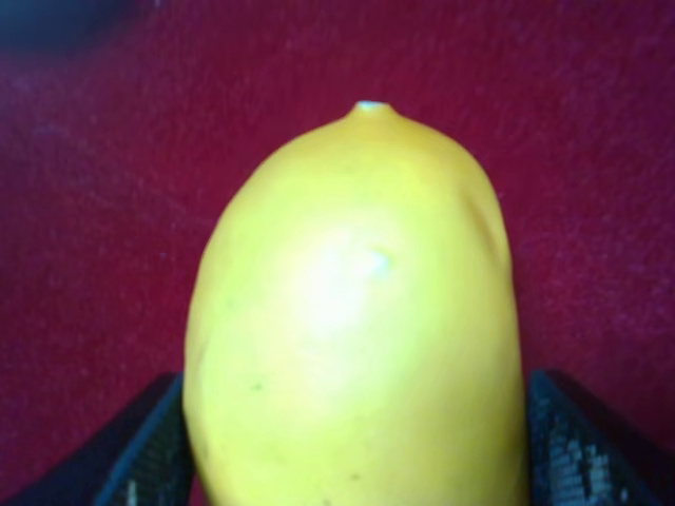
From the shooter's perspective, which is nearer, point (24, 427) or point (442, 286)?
point (442, 286)

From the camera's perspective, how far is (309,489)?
0.295ft

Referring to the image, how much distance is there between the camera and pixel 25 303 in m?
0.165

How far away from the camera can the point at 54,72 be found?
156 millimetres

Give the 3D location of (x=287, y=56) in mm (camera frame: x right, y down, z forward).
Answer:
(-12, -50, 159)

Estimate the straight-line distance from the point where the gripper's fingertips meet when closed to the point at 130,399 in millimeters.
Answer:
79

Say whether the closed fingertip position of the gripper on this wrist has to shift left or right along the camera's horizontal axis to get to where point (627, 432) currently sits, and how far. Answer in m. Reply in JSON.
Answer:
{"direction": "right", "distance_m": 0.038}

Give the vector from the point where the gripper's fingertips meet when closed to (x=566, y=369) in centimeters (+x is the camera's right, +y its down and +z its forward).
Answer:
(5.9, 0.0, 5.7)

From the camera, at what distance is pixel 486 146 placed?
16.6 cm

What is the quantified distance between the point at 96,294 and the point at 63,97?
50 mm

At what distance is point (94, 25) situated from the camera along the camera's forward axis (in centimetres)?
15.5

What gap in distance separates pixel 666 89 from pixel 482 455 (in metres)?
0.120

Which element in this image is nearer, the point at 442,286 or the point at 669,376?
the point at 442,286

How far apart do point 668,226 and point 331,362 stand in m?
0.124

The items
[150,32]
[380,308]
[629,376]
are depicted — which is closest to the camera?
[380,308]

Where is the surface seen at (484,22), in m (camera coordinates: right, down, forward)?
(0.038, -0.059, 0.160)

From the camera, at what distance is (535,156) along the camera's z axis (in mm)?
167

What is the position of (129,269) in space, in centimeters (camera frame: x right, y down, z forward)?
(-5.3, 0.3, 16.5)

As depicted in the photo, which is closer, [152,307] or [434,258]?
[434,258]

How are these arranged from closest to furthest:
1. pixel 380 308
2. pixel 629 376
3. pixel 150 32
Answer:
pixel 380 308
pixel 150 32
pixel 629 376

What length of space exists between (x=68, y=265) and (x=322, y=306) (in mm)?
100

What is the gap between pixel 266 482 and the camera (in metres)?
0.092

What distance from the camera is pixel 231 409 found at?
9.4cm

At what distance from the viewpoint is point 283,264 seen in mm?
94

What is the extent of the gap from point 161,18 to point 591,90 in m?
0.109

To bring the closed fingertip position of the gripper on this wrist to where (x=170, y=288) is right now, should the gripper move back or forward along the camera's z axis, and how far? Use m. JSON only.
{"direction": "forward", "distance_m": 0.047}

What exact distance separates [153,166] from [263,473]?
3.73 inches
